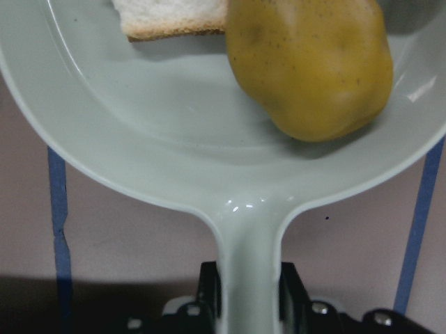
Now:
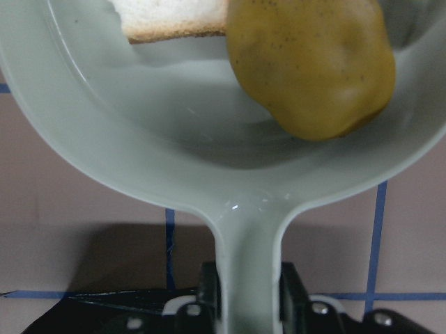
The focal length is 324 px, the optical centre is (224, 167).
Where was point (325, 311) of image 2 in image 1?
on the gripper
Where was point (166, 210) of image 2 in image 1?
[57, 255]
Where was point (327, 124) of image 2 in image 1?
moved
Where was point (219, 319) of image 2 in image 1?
moved
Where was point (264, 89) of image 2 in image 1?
moved
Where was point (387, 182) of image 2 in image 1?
[425, 222]
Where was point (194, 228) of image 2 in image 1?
[107, 285]
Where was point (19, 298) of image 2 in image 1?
out of view
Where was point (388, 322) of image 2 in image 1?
on the gripper
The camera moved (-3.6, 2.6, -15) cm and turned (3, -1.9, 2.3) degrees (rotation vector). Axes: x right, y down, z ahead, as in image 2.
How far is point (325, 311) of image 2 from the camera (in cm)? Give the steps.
Match in image 1: it moves with the camera, so can't triangulate
Depth by eye ≈ 11.1 cm
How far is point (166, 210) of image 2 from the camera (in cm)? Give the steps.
Match in image 1: (57, 255)
Lens distortion: small
With the camera's turn undone = (57, 255) rotated by (-3, 1.9, -2.3) degrees = (72, 278)
Parallax in x = 72 - 166 = -94 px
Pixels from centre = 72 - 224 = -152 px
Depth = (focal length · move right - pixels from centre · move ahead) / parallax = (324 · (-3.6) - (-152) · (-15)) / (-94) = (-1166.4 - 2280) / (-94) = -3446.4 / (-94) = 36.7 cm
